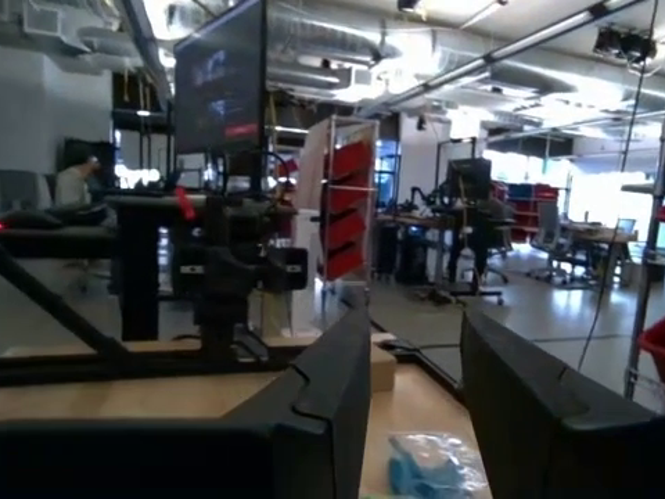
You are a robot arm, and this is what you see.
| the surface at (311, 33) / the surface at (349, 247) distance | 238.7 cm |
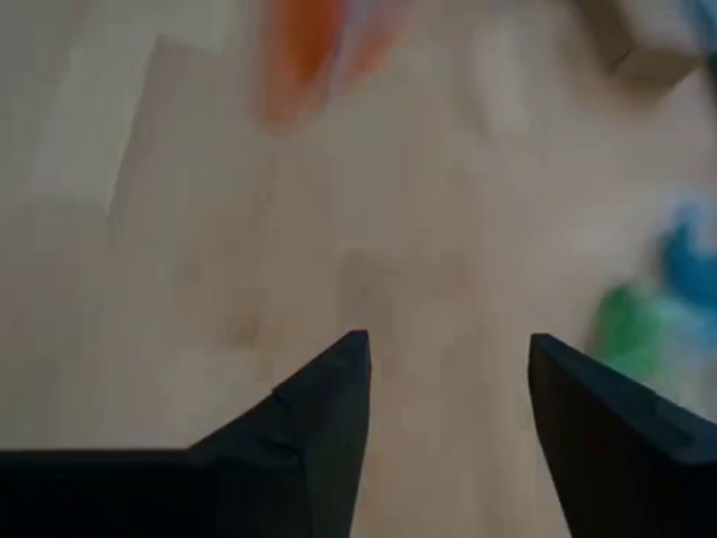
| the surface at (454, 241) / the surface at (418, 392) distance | 11.4 cm |
